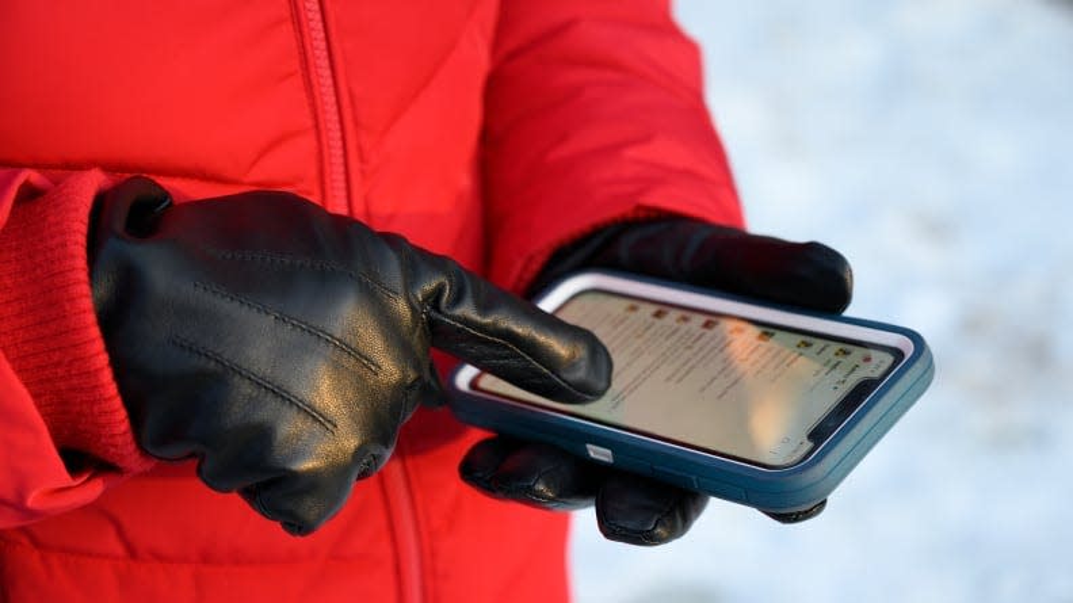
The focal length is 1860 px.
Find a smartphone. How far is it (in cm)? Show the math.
Location: (714, 389)
Edges: (454, 377), (913, 401)
Size in pixels = sqrt((913 - 454)**2 + (401 - 377)**2) = 460 px
True size ~ 16.8 cm
Distance from the camera = focal length * true size / size in pixels = 1860 * 16.8 / 460 = 67.9 cm
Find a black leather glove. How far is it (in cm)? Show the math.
Location: (298, 340)
Edges: (99, 312), (607, 381)
Size in pixels = sqrt((607 - 99)**2 + (381 - 312)**2) = 513 px
True size ~ 16.1 cm
Distance from the camera = focal length * true size / size in pixels = 1860 * 16.1 / 513 = 58.4 cm
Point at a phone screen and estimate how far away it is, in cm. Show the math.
Location: (716, 380)
Edges: (480, 376), (866, 396)
Size in pixels = sqrt((866 - 480)**2 + (396 - 376)**2) = 387 px
True size ~ 14.3 cm
Distance from the camera = focal length * true size / size in pixels = 1860 * 14.3 / 387 = 68.7 cm
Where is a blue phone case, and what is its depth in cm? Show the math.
Location: (709, 466)
Edges: (465, 422), (888, 430)
Size in pixels = sqrt((888 - 465)**2 + (430 - 422)**2) = 423 px
True size ~ 14.7 cm
Distance from the camera = focal length * true size / size in pixels = 1860 * 14.7 / 423 = 64.6 cm
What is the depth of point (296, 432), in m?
0.579
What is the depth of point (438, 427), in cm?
72.9
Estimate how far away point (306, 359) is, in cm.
57.9
